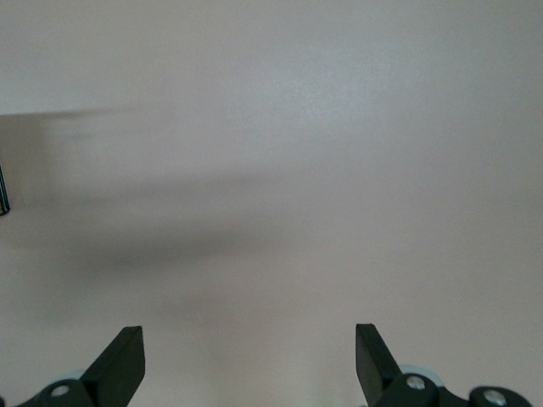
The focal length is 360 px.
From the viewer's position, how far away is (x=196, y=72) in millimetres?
551

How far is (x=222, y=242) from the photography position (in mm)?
604

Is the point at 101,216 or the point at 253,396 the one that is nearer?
the point at 101,216

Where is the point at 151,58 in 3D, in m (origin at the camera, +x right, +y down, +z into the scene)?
(-0.184, -0.223, 0.546)

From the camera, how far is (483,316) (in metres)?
0.63

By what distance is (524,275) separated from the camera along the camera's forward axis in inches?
24.33

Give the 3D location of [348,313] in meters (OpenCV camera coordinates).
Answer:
(0.135, 0.193, 0.631)

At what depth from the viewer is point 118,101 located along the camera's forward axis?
55.8 cm

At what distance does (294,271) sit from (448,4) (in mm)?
482

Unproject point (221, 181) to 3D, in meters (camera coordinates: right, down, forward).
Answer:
(-0.080, -0.035, 0.584)

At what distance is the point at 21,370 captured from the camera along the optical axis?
650mm

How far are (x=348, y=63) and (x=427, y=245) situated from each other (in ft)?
1.07

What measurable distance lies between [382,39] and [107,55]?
42.1 centimetres

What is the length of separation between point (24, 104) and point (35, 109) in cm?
1.8

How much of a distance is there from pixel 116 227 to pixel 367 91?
1.516ft

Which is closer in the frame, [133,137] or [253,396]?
[133,137]

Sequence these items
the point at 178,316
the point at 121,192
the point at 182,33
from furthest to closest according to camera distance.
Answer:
the point at 178,316, the point at 121,192, the point at 182,33

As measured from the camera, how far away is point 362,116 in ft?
1.85

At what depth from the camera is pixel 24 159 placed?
575 millimetres

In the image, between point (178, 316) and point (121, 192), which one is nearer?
point (121, 192)

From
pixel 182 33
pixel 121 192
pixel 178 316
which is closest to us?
pixel 182 33

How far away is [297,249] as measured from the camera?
60.7 cm
